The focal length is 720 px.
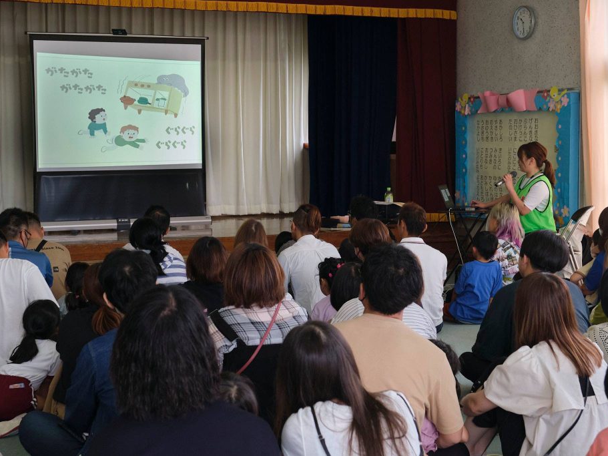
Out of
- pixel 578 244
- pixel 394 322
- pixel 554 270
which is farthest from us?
pixel 578 244

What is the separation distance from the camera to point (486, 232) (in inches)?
186

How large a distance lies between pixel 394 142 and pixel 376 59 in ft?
3.41

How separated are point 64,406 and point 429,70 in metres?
5.45

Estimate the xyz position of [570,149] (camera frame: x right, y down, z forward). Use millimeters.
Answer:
(2146, -635, 5743)

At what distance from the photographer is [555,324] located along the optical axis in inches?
79.9

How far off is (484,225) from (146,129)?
11.1 feet

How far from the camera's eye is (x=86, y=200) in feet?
22.7

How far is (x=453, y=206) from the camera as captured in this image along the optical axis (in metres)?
6.40

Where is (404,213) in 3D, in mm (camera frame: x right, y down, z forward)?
(586, -82, 4159)

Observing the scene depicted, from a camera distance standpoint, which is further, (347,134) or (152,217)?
(347,134)

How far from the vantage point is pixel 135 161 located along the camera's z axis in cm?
708

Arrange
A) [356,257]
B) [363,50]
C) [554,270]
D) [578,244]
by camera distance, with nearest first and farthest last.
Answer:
[554,270] < [356,257] < [578,244] < [363,50]

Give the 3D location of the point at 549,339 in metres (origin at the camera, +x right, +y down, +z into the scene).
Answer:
(0.70, 0.32, 2.04)

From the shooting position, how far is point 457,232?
7.09m

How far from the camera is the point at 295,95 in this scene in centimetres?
819

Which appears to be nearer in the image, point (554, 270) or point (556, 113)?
point (554, 270)

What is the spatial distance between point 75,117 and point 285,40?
2.53 m

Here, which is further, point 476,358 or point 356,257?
point 356,257

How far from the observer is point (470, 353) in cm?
318

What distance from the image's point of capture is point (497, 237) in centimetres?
492

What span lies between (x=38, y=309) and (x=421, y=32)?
16.6 feet

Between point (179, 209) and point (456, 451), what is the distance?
549cm
